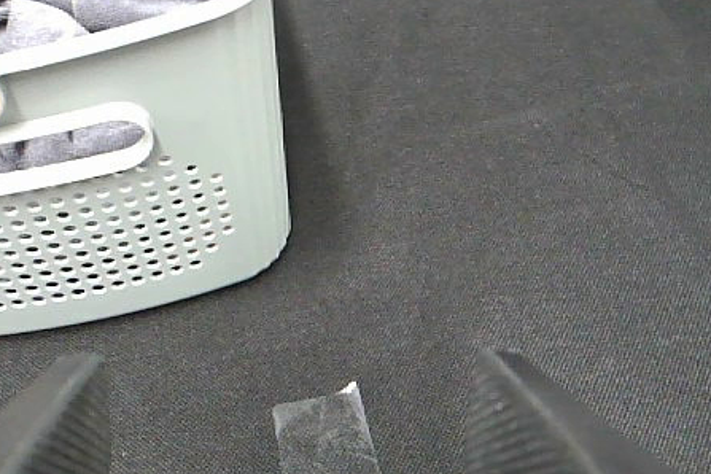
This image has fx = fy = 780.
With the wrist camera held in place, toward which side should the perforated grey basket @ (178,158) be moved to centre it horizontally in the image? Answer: Right.
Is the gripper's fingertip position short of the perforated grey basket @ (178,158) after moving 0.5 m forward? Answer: No.
